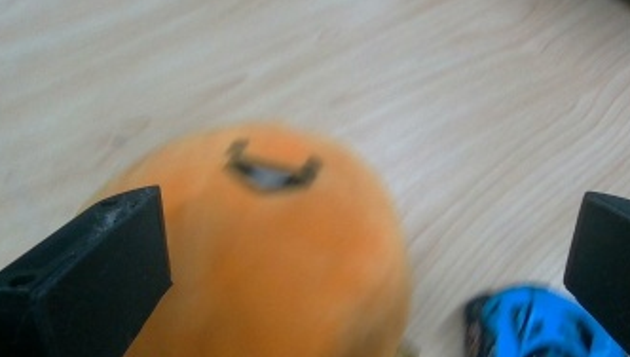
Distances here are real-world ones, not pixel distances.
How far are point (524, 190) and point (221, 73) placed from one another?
0.217 m

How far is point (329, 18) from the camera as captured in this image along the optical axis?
329 mm

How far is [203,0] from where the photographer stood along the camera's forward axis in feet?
1.105

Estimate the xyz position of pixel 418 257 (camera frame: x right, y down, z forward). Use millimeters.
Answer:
(57, 44, 224)

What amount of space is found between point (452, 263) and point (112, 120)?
22.8 cm

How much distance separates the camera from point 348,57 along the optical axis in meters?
0.305

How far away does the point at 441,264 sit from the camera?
8.75 inches

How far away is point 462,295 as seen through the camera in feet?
0.701

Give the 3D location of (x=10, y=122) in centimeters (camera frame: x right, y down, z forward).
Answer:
(-19.6, -3.6, 27.1)

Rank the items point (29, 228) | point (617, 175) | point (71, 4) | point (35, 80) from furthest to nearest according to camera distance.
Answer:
point (71, 4) > point (35, 80) > point (617, 175) > point (29, 228)

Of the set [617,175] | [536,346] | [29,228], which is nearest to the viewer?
[536,346]

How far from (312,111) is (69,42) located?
7.49 inches

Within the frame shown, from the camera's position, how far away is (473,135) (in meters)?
0.269

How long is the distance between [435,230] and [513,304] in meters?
0.058

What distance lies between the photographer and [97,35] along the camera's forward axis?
1.033ft

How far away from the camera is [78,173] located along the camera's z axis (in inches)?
9.87

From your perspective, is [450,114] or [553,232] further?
[450,114]

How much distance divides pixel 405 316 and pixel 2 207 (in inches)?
9.12

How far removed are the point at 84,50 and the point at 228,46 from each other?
0.104 metres

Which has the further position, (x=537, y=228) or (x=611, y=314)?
(x=537, y=228)

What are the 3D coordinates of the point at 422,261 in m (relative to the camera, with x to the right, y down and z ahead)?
(0.059, 0.046, 0.224)

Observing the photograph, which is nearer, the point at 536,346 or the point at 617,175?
the point at 536,346

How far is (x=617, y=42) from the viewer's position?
1.061 ft
